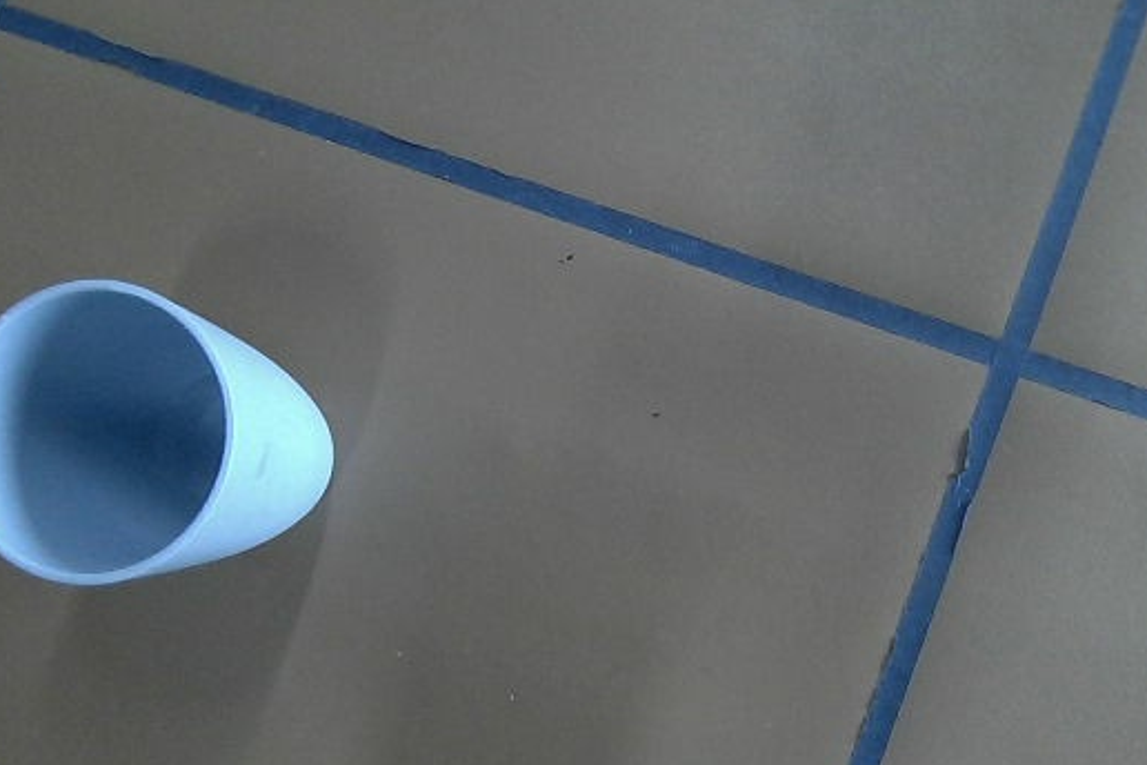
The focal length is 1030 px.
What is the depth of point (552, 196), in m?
0.366
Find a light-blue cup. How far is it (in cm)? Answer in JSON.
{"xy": [125, 443], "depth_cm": 33.9}
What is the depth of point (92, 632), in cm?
36.8
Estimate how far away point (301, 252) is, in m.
0.371
